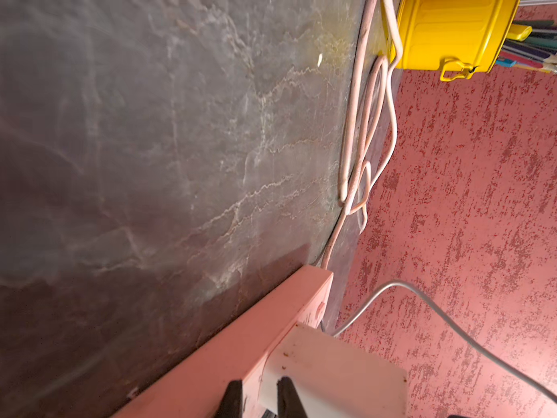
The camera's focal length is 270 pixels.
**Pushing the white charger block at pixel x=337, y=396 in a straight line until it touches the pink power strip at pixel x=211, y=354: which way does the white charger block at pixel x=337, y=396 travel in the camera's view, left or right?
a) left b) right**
a

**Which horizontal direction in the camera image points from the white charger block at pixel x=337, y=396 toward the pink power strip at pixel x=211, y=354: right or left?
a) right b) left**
b

